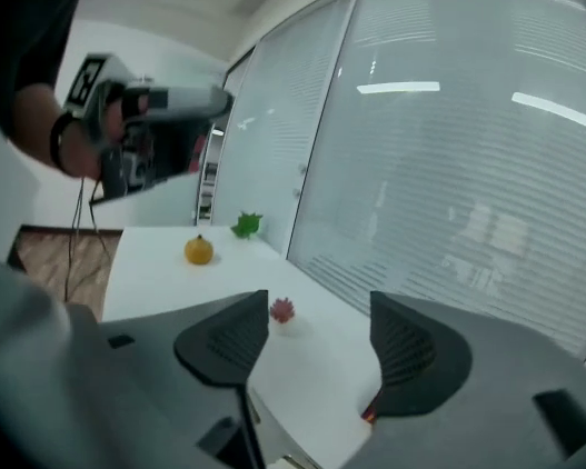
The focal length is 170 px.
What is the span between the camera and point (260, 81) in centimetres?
94.7

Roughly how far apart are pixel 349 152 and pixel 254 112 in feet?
2.92

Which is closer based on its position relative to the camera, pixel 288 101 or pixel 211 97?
pixel 211 97

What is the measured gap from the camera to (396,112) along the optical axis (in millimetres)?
375

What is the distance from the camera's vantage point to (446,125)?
0.28 metres

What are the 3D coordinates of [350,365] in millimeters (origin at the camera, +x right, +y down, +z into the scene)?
(118, 297, 319)

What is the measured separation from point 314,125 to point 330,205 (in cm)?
35.1

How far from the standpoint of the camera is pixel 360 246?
50.8cm

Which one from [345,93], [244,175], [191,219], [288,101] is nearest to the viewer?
[345,93]

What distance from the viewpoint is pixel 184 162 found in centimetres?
17.5

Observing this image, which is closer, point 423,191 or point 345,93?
point 423,191

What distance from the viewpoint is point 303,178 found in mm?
654

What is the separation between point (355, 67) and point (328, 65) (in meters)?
0.16

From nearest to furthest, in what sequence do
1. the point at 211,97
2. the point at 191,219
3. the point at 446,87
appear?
the point at 211,97, the point at 446,87, the point at 191,219

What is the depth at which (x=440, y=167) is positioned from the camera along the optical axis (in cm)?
31.7

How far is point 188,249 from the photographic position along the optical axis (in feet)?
1.78

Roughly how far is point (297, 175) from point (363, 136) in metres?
0.32

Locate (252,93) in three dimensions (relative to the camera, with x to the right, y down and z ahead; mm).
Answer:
(-342, -1056, 1022)

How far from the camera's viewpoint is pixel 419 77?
29.4 centimetres

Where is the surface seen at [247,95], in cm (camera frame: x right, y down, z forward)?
(-41.0, -111.6, 109.2)

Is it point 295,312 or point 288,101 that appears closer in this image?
point 295,312

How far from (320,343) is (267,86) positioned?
1.38 m

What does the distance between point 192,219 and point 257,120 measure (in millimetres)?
1800
